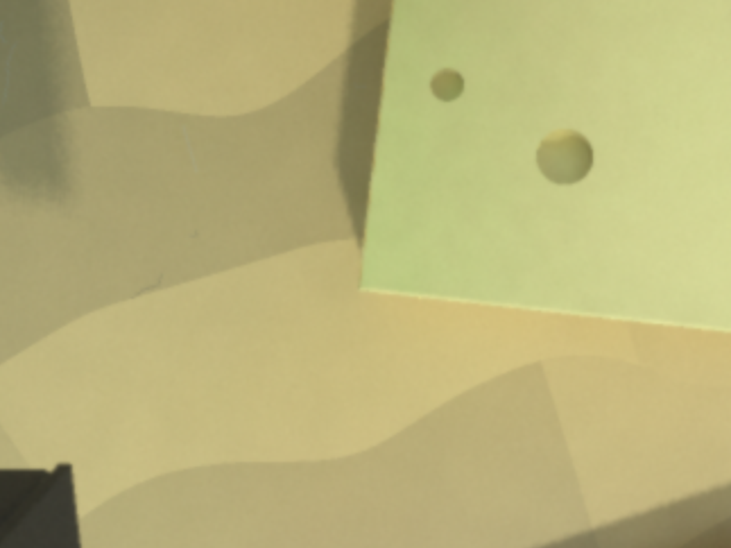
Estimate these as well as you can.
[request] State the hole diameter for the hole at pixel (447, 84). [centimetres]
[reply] 0.5 cm
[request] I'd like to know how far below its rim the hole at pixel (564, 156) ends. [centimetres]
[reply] 0.6 cm
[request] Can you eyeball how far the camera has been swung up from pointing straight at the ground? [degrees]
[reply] 8 degrees
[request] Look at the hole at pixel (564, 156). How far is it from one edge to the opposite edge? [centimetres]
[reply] 0.9 cm
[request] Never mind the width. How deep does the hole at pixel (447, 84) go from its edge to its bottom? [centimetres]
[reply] 0.4 cm
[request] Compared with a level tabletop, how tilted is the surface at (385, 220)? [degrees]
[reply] 0 degrees
